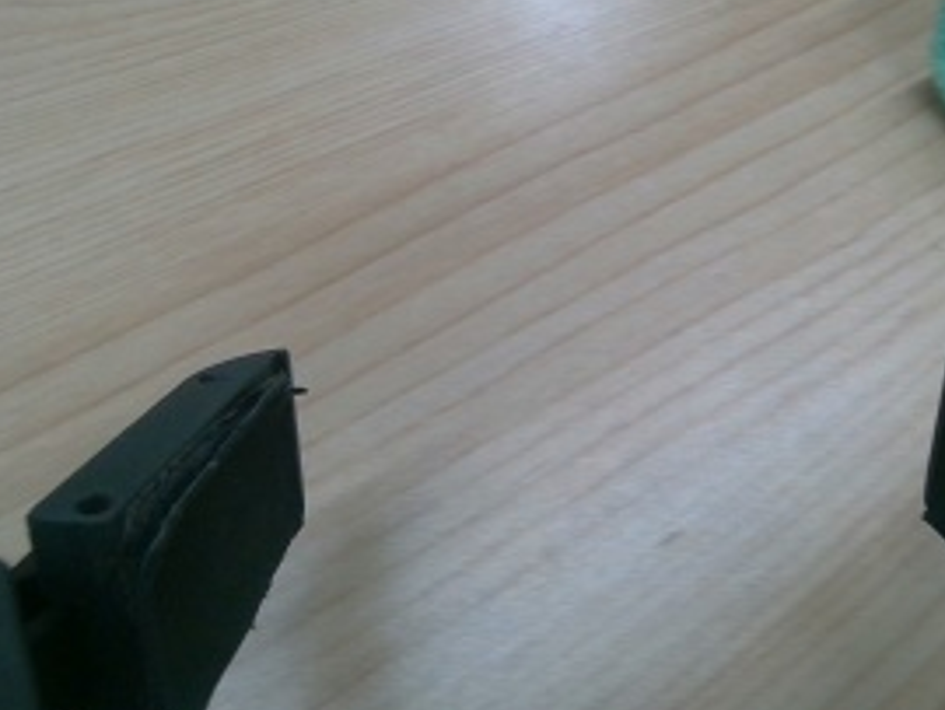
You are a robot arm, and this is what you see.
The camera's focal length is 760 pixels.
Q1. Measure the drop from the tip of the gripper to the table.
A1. 16 millimetres

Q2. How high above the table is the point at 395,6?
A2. 0 millimetres

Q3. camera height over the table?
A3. 118 millimetres

